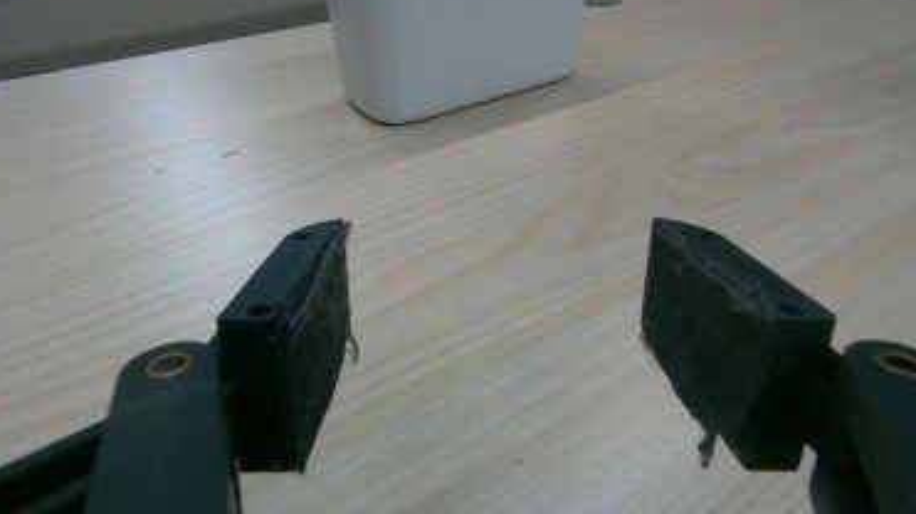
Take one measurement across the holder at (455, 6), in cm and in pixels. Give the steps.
Physical span ≈ 14.4 cm
Edge pixels: (332, 23), (581, 23)
Span in the image = 581 − 332 = 249 px
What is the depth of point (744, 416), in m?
0.072
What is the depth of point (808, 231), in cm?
20.9
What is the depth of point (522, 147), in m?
0.270
